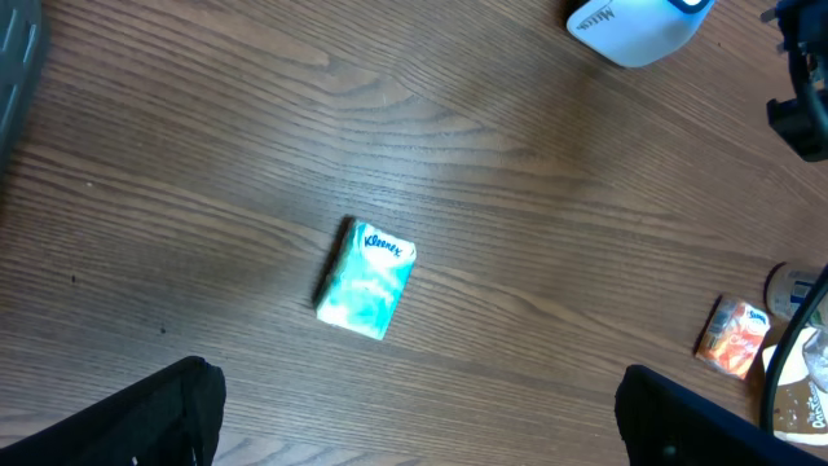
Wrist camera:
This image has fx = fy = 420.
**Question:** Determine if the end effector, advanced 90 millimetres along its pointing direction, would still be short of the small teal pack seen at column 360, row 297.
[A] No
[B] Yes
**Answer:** B

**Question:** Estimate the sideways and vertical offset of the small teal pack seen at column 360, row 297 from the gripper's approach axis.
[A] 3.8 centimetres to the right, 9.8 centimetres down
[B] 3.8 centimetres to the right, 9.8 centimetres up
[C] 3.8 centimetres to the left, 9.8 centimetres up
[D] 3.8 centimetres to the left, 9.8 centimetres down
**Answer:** D

